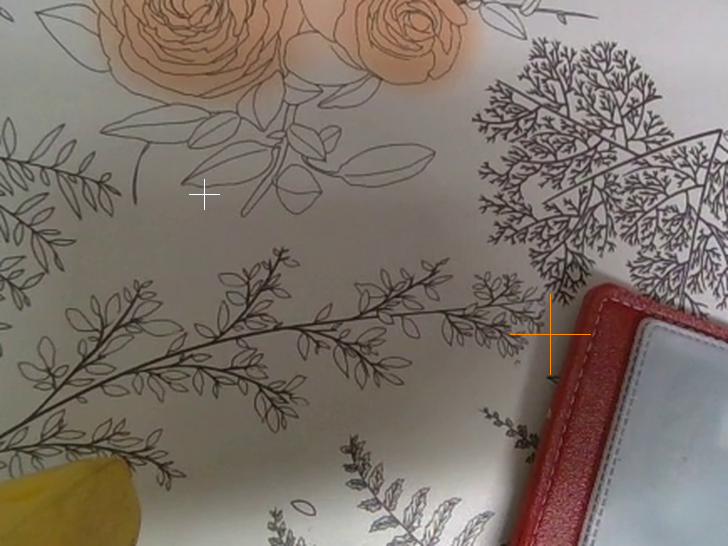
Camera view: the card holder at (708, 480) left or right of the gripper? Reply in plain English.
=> Right, judging by the image.
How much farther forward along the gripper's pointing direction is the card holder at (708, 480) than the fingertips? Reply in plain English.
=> 40mm more.
